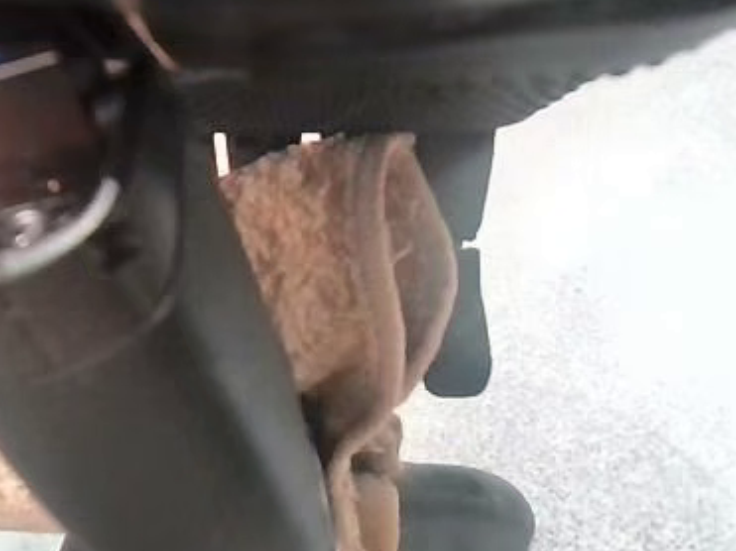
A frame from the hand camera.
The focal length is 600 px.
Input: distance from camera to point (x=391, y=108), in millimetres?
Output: 70 mm from the camera.
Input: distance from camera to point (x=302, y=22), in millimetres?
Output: 55 mm from the camera.
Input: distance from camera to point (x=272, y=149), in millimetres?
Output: 83 mm from the camera.
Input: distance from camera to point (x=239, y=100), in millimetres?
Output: 64 mm from the camera.
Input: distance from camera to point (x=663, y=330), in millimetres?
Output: 550 mm from the camera.
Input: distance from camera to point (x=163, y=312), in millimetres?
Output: 60 mm from the camera.
